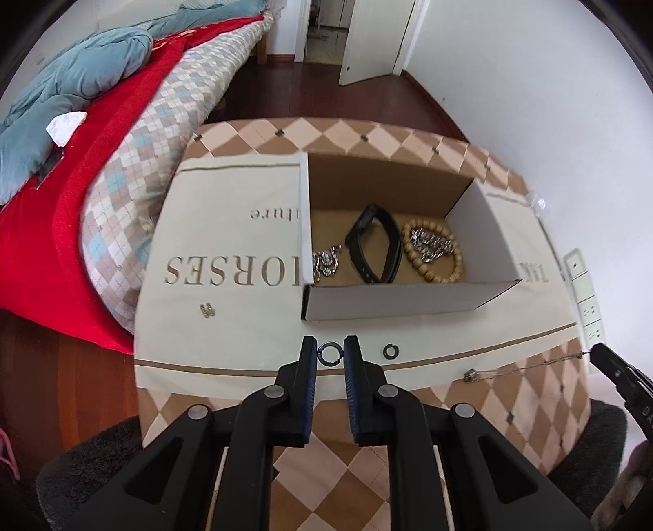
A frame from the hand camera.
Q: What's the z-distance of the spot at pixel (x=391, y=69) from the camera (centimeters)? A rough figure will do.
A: 160 centimeters.
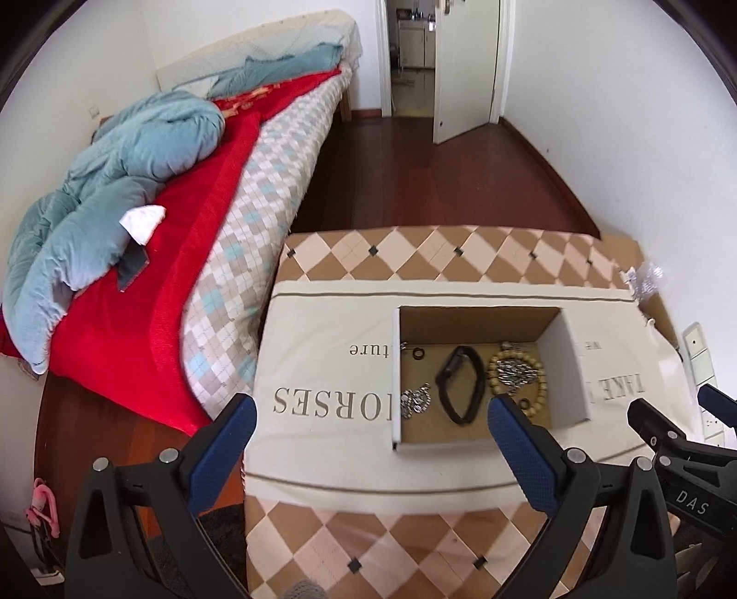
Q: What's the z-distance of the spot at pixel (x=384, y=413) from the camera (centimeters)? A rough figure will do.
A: 28 centimeters.
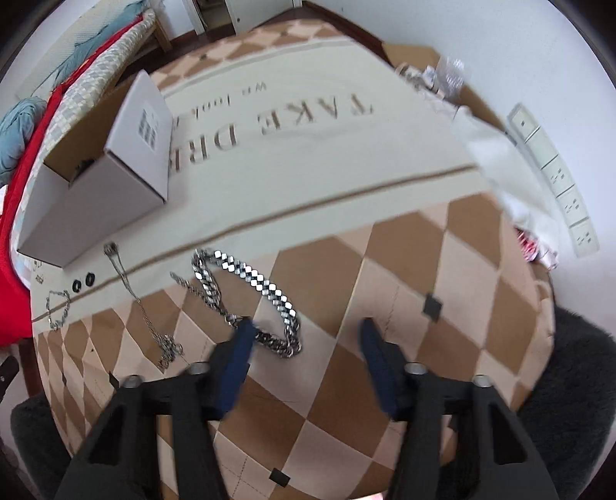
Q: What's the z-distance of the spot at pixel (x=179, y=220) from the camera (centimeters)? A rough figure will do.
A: 16 centimeters.
